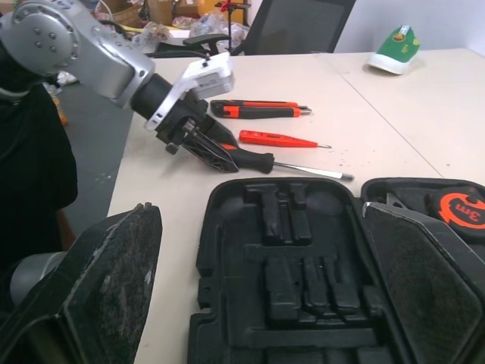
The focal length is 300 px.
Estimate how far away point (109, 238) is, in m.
0.07
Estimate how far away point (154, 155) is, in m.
0.39
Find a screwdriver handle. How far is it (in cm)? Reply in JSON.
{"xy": [260, 162], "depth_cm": 35.2}
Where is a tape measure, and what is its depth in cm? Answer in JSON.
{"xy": [458, 206], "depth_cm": 27.5}
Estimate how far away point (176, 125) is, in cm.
31.5
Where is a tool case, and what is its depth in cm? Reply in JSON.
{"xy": [308, 282], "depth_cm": 22.5}
